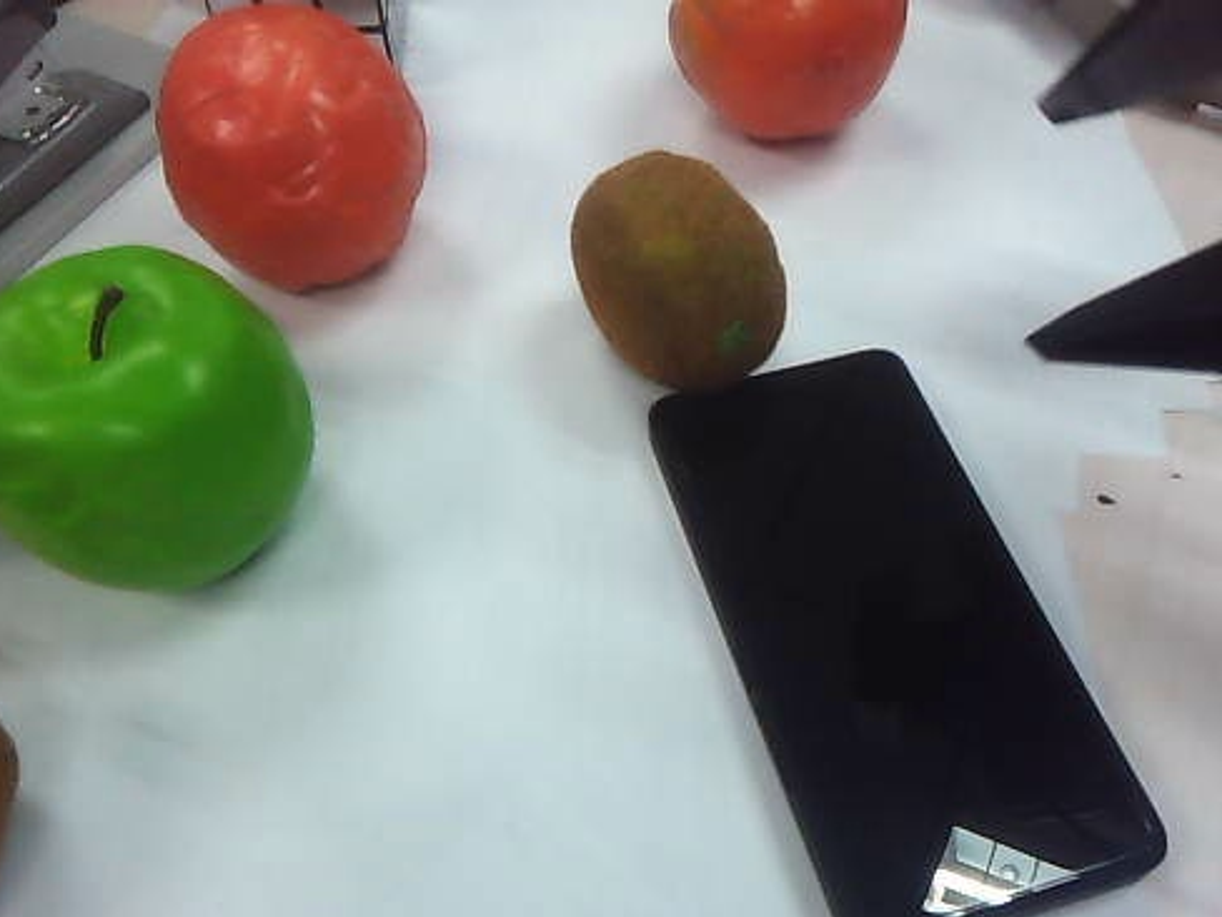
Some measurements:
Input: Is the fruit at (126,419) neither left of the centre nor in the exact middle of the photo?
1. yes 2. no
Output: 2
Input: If you trim the photo inward from its right edge, which gets cut off first, the kiwi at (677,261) or the fruit at (126,419)?
1. the kiwi 2. the fruit
Output: 1
